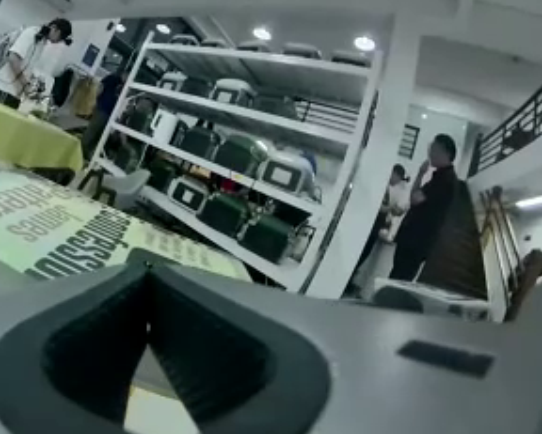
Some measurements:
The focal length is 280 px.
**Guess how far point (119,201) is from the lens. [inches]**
62.0 inches.

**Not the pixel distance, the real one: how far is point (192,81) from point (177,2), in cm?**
156.5 centimeters.

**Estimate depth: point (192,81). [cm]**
211.8 centimeters.

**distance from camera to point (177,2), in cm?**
265.5 centimeters.

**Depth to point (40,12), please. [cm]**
263.5 centimeters.

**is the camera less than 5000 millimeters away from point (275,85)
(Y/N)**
Y.

